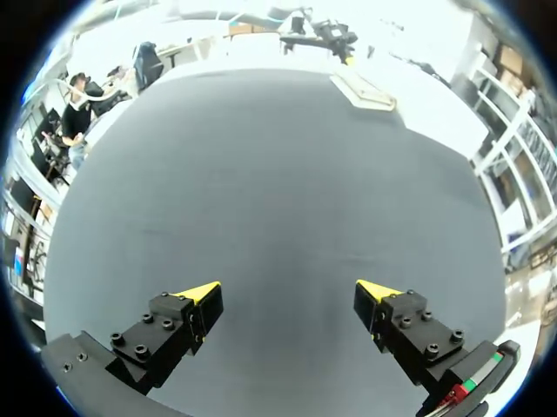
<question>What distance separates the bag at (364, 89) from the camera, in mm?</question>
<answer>376 millimeters</answer>
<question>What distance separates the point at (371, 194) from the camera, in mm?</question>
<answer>271 millimeters</answer>
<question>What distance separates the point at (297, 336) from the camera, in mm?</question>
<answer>176 millimeters</answer>
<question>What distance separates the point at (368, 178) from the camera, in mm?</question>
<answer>285 millimeters</answer>
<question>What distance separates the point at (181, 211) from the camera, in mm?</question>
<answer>236 millimeters</answer>
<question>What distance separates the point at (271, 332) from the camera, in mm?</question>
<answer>177 millimeters</answer>
